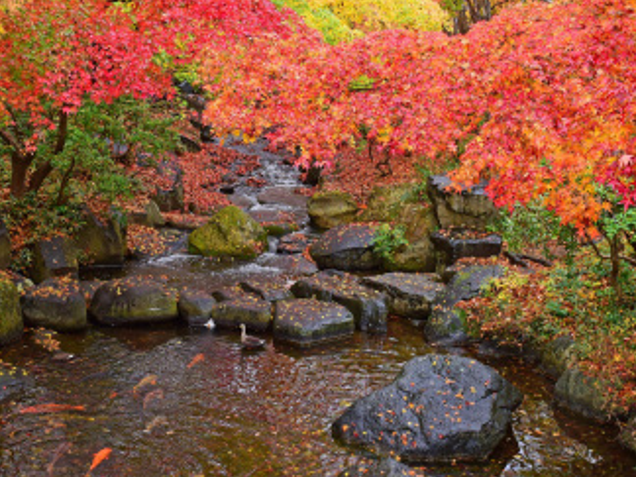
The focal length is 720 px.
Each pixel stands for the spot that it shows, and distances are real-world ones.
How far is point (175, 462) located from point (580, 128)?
5.99m

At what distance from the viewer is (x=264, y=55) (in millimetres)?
10304

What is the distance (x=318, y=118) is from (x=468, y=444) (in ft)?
15.2

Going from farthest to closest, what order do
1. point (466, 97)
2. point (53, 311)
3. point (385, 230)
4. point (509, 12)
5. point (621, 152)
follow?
point (385, 230) → point (53, 311) → point (509, 12) → point (466, 97) → point (621, 152)

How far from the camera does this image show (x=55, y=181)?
55.8ft

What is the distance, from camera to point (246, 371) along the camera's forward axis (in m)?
11.9

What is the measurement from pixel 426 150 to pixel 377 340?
543cm

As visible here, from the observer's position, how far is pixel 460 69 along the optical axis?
8.69 metres

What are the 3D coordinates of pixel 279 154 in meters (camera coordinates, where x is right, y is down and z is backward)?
(-1.69, -3.64, -31.42)

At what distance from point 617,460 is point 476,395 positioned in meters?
1.86

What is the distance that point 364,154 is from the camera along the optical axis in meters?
26.1

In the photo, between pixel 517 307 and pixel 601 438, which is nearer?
pixel 601 438

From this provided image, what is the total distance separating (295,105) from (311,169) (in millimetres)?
17518

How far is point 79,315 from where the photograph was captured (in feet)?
43.7

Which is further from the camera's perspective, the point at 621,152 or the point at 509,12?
the point at 509,12

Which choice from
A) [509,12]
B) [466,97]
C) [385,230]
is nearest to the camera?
[466,97]

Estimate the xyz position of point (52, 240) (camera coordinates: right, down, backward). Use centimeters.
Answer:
(-588, 4, -1569)

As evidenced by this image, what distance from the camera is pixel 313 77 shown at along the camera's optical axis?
9640mm

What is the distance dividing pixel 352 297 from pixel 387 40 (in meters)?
6.01

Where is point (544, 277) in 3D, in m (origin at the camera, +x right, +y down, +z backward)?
(3.95, 0.69, -12.96)

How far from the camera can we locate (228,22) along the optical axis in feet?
35.7

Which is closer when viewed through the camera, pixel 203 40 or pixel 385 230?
pixel 203 40

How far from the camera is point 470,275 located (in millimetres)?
14119
